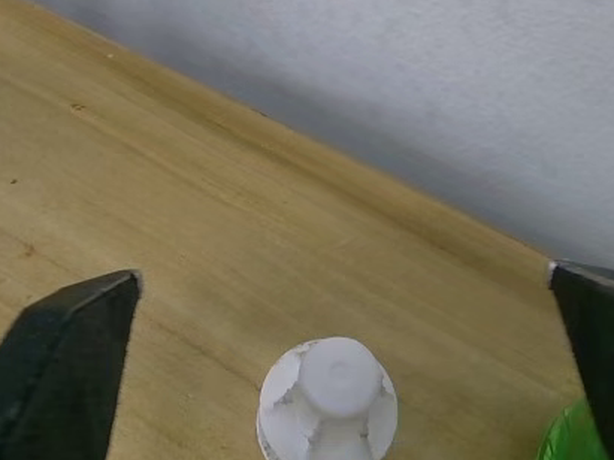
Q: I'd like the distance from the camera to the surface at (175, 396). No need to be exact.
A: Depth: 15 cm.
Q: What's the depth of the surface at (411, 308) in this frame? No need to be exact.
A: 17 cm, roughly.
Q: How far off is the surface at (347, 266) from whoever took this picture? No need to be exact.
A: The camera is 18 cm from the surface at (347, 266).
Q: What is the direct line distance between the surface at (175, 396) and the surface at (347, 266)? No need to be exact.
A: 6 cm
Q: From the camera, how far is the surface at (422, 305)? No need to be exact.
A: Close to 17 cm.
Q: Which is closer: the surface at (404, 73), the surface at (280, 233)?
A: It looks like the surface at (280, 233) is nearer.
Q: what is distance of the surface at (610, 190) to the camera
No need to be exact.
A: It's about 26 cm away.
